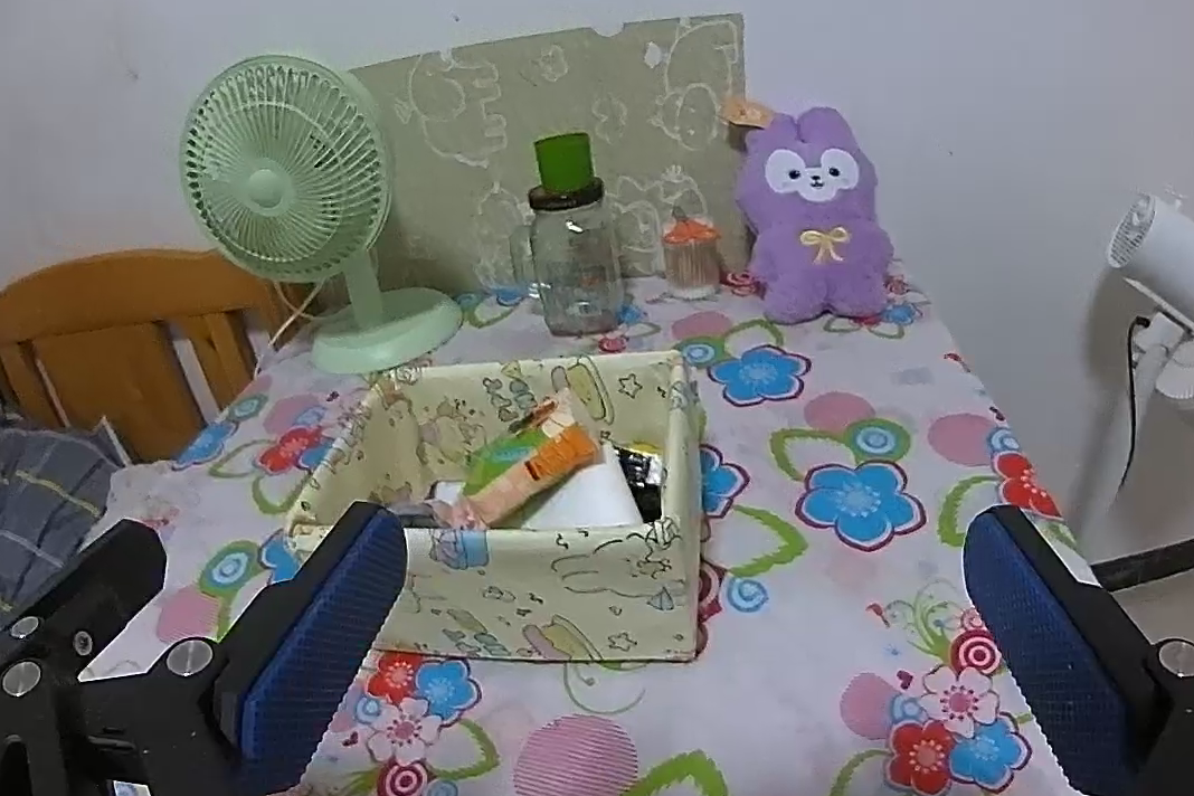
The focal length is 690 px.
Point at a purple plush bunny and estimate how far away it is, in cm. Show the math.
Pixel: (822, 253)
Endpoints: (755, 230), (874, 205)
Apparent span = √((874 − 755)² + (230 − 205)²) = 122 px
Actual span ≈ 11.9 cm
Depth = focal length × actual span / apparent span = 690 × 11.9 / 122 = 67.3 cm
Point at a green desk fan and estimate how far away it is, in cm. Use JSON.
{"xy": [282, 152], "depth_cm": 49.4}
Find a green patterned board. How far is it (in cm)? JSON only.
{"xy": [467, 112], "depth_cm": 71.1}
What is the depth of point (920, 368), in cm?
54.6
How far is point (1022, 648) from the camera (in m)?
0.083
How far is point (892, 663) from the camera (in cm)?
29.9
